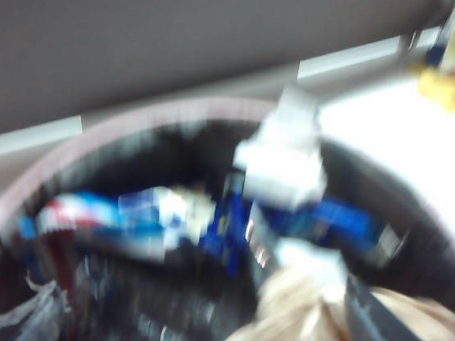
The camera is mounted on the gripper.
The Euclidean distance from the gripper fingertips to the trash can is 156 millimeters.
